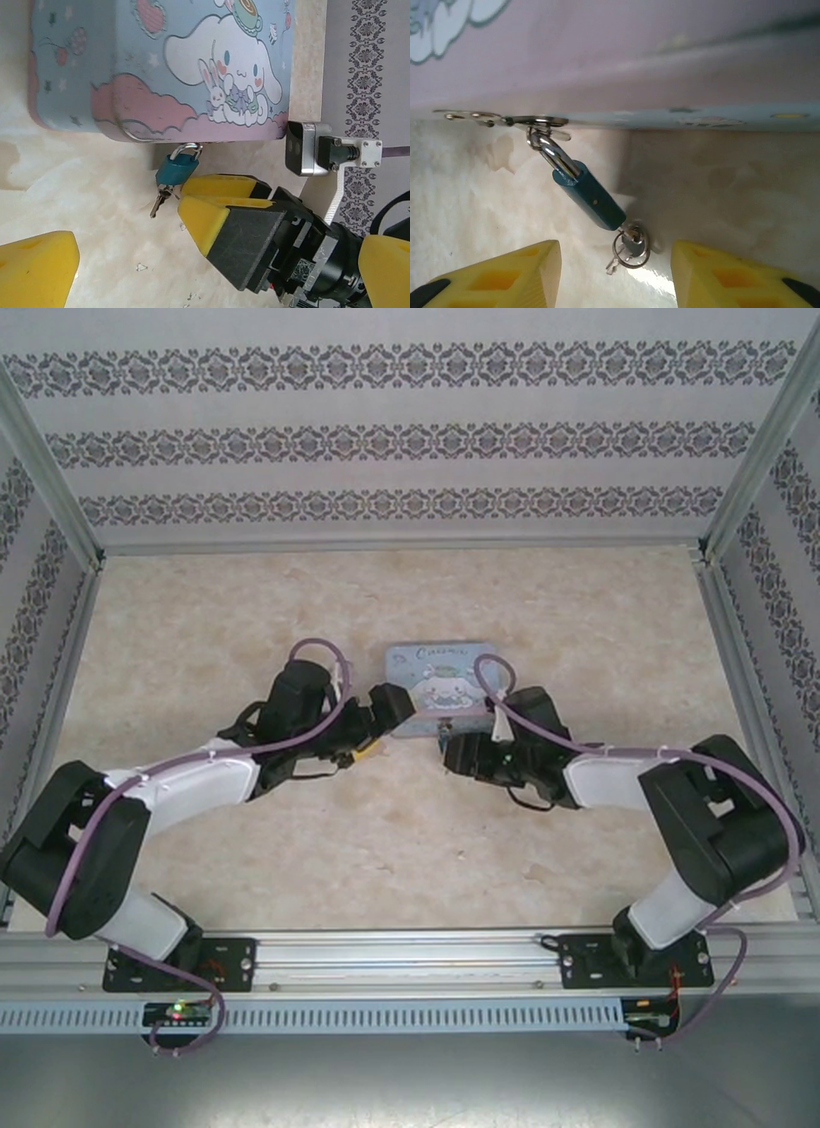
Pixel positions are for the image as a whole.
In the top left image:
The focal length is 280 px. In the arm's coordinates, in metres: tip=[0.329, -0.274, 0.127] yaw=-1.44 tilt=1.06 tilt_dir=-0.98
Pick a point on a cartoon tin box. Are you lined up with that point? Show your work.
Cartoon tin box: pixel (172, 49)
Going straight down, the gripper lands at: (46, 199)
Error right in the picture ~ 0.018 m
Error up in the picture ~ 0.074 m
Picture right, in the arm's axes = (cos(yaw), sin(yaw)) = (cos(-1.44), sin(-1.44)) = (0.130, -0.991)
Picture up, in the arm's axes = (-sin(yaw), cos(yaw)) = (0.991, 0.130)
Move = error right * picture right + error up * picture up = 0.018 * (0.130, -0.991) + 0.074 * (0.991, 0.130) = (0.076, -0.008) m
Goal = tip + move = (0.329, -0.274) + (0.076, -0.008) = (0.405, -0.282) m
Length of the move = sqrt(0.076**2 + (-0.008)**2) = 0.076 m
Lined up (within 0.02 m)? 0.076 >= 0.02, so no
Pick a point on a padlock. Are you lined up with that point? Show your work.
Padlock: pixel (177, 171)
Going straight down, the gripper lands at: (46, 199)
Error right in the picture ~ 0.077 m
Error up in the picture ~ 0.008 m
Picture right, in the arm's axes = (cos(yaw), sin(yaw)) = (cos(-1.44), sin(-1.44)) = (0.130, -0.991)
Picture up, in the arm's axes = (-sin(yaw), cos(yaw)) = (0.991, 0.130)
Move = error right * picture right + error up * picture up = 0.077 * (0.130, -0.991) + 0.008 * (0.991, 0.130) = (0.018, -0.075) m
Goal = tip + move = (0.329, -0.274) + (0.018, -0.075) = (0.347, -0.349) m
Length of the move = sqrt(0.018**2 + (-0.075)**2) = 0.077 m
Lined up (within 0.02 m)? 0.077 >= 0.02, so no
